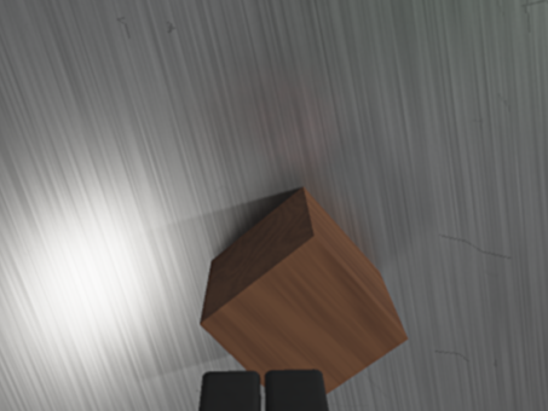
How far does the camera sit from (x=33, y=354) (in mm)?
194

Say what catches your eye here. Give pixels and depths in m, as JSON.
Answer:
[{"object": "cube", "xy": [300, 297], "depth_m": 0.146}]

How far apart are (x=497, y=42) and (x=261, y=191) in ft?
0.251

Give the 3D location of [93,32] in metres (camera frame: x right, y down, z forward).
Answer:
(-0.050, -0.048, 0.159)

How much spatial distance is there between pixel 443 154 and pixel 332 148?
0.106 ft

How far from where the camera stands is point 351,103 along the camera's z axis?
16.7 centimetres

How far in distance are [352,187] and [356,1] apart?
52 mm

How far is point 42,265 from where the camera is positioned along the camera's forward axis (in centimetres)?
18.3

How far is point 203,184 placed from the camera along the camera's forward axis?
17.5 centimetres

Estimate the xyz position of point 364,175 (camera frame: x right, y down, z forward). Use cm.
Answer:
(2.7, -0.9, 17.5)

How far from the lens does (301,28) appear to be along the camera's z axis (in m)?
0.160

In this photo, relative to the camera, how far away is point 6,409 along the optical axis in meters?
0.202

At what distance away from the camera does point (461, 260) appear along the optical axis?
185 millimetres

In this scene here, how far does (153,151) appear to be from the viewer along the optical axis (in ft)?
0.561
